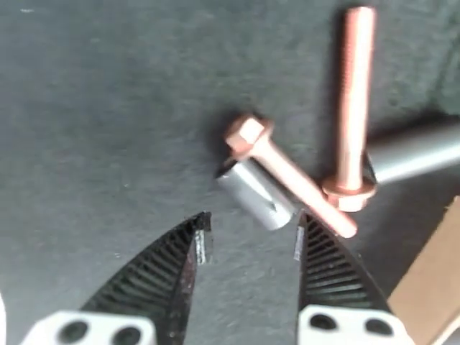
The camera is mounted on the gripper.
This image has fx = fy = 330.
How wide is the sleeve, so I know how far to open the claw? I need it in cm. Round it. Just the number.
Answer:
2
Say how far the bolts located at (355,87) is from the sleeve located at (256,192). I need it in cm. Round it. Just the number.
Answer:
6
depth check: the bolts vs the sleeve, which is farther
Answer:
sleeve
